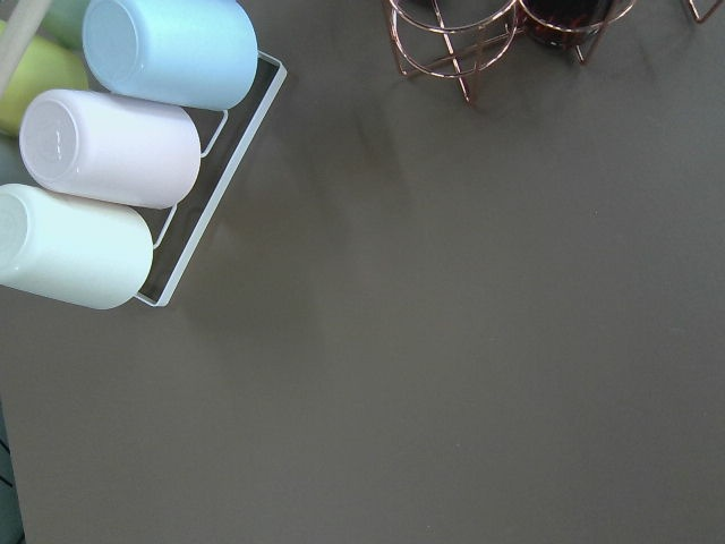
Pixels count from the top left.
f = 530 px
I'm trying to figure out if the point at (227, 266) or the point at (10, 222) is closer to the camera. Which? The point at (10, 222).
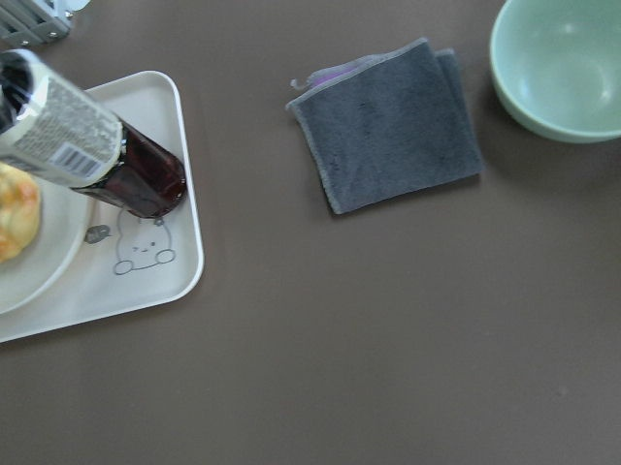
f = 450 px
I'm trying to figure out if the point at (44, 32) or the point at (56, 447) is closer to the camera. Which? The point at (56, 447).
